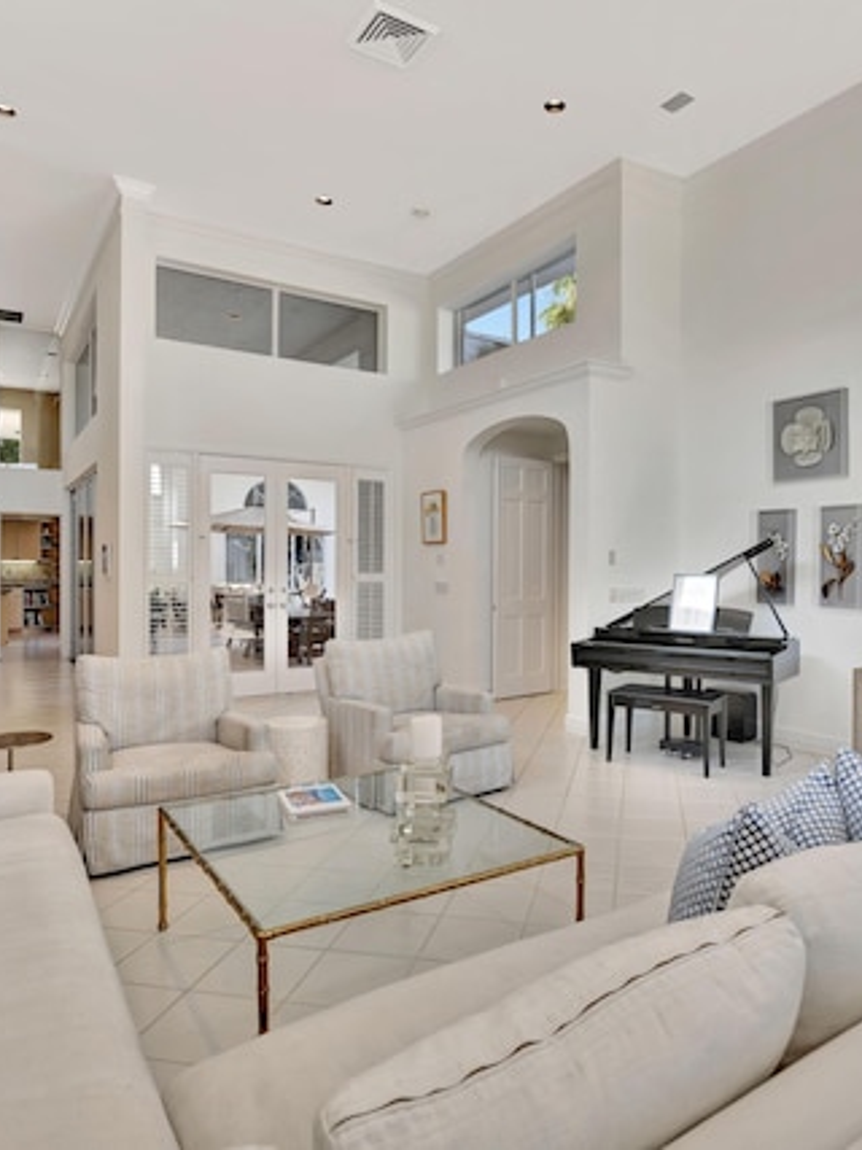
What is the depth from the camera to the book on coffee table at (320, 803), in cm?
270.0
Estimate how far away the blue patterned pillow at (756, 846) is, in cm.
132.3
